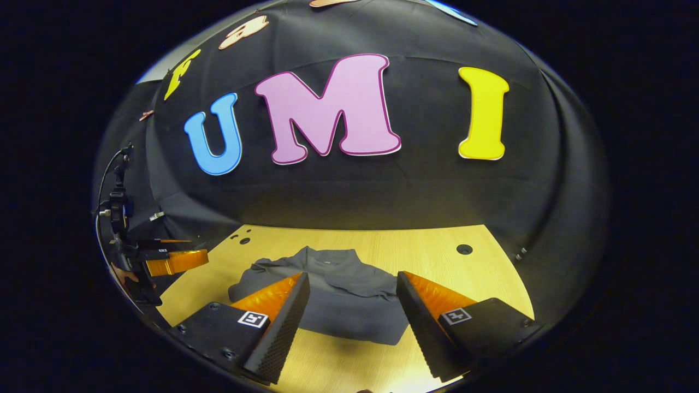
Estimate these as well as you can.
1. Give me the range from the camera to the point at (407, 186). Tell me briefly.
48.4 centimeters or so.
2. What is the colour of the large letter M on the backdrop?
Pinkish purple
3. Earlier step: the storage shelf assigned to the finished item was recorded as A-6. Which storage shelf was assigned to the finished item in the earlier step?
The finished item was assigned to storage shelf A-6.
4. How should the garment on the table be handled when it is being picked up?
It should be grasped gently by an edge and lifted slowly so that the fabric does not bunch up or snag.
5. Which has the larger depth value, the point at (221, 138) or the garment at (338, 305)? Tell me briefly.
It would be the point at (221, 138).
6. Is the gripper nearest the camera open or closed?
It is open.
